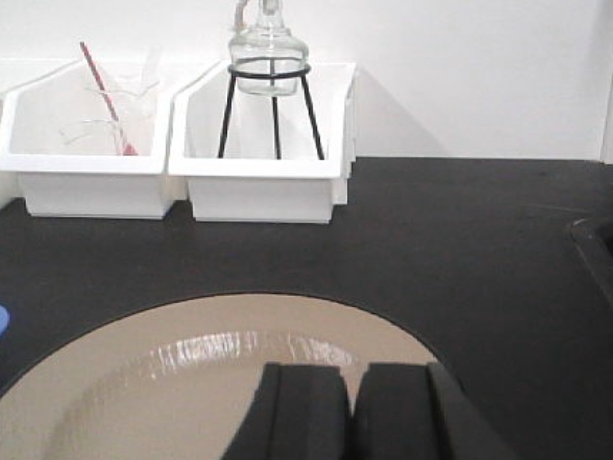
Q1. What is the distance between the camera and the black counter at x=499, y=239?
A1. 62.1 centimeters

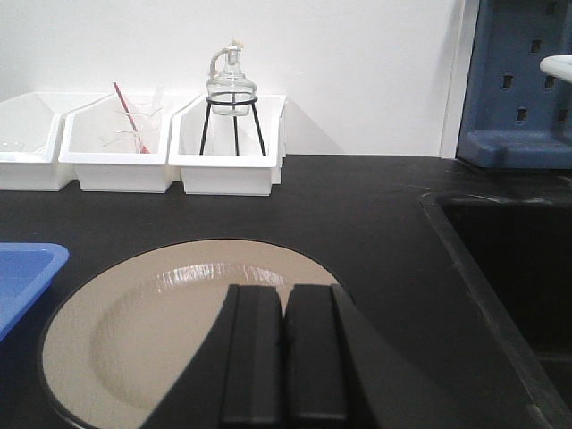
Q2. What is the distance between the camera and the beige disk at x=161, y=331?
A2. 35.4 centimeters

